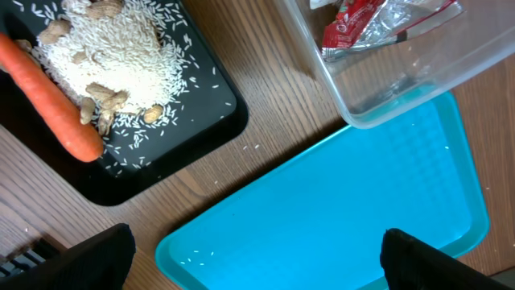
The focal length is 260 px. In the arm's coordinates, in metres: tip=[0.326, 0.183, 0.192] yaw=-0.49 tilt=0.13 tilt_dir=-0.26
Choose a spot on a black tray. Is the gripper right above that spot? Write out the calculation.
Black tray: pixel (201, 128)
Going straight down, the gripper lands at: (233, 100)
Gap right in the image ≈ -0.035 m
Gap up in the image ≈ -0.030 m
Image right, in the arm's axes = (cos(yaw), sin(yaw)) = (cos(-0.49), sin(-0.49)) = (0.882, -0.471)
Image up, in the arm's axes = (-sin(yaw), cos(yaw)) = (0.471, 0.882)
Move = gap right * image right + gap up * image up = -0.035 * (0.882, -0.471) + (-0.030) * (0.471, 0.882) = (-0.045, -0.010) m
Target = tip + move = (0.326, 0.183) + (-0.045, -0.010) = (0.281, 0.173) m
Length of the move = sqrt((-0.045)^2 + (-0.010)^2) = 0.046 m
Lined up (within 0.02 m)? 0.046 >= 0.02, so no
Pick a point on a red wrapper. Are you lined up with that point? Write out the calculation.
Red wrapper: pixel (347, 23)
Going straight down, the gripper lands at: (233, 100)
Gap right in the image ≈ 0.093 m
Gap up in the image ≈ 0.074 m
Image right, in the arm's axes = (cos(yaw), sin(yaw)) = (cos(-0.49), sin(-0.49)) = (0.882, -0.471)
Image up, in the arm's axes = (-sin(yaw), cos(yaw)) = (0.471, 0.882)
Move = gap right * image right + gap up * image up = 0.093 * (0.882, -0.471) + 0.074 * (0.471, 0.882) = (0.117, 0.021) m
Target = tip + move = (0.326, 0.183) + (0.117, 0.021) = (0.443, 0.204) m
Length of the move = sqrt(0.117^2 + 0.021^2) = 0.119 m
Lined up (within 0.02 m)? 0.119 >= 0.02, so no
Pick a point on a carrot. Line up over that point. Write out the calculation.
Carrot: pixel (48, 105)
Going straight down, the gripper lands at: (233, 100)
Gap right in the image ≈ -0.165 m
Gap up in the image ≈ 0.006 m
Image right, in the arm's axes = (cos(yaw), sin(yaw)) = (cos(-0.49), sin(-0.49)) = (0.882, -0.471)
Image up, in the arm's axes = (-sin(yaw), cos(yaw)) = (0.471, 0.882)
Move = gap right * image right + gap up * image up = -0.165 * (0.882, -0.471) + 0.006 * (0.471, 0.882) = (-0.143, 0.083) m
Target = tip + move = (0.326, 0.183) + (-0.143, 0.083) = (0.183, 0.266) m
Length of the move = sqrt((-0.143)^2 + 0.083^2) = 0.165 m
Lined up already (within 0.02 m)? 0.165 >= 0.02, so no
